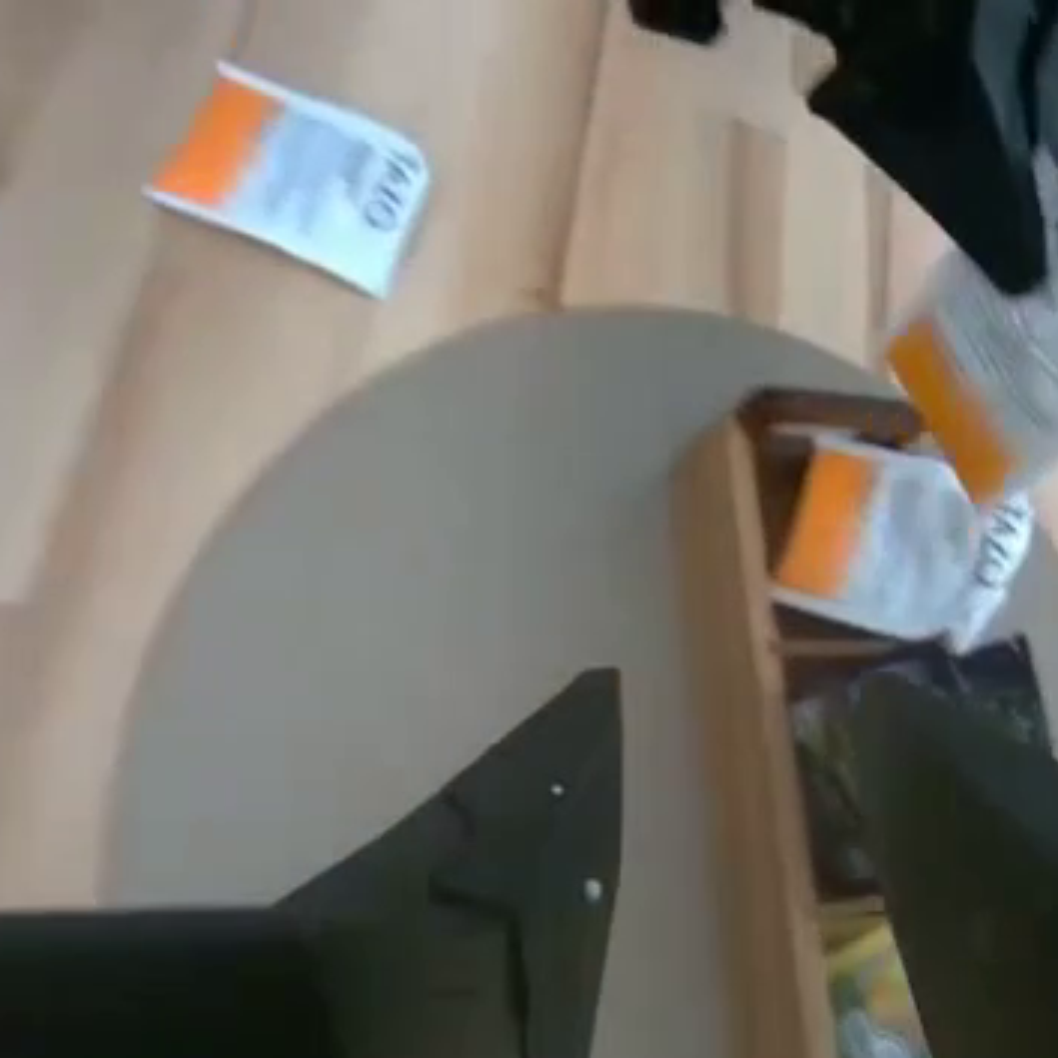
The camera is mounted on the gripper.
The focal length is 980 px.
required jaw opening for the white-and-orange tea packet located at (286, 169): 8 centimeters
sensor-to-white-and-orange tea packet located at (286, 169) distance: 34 centimeters
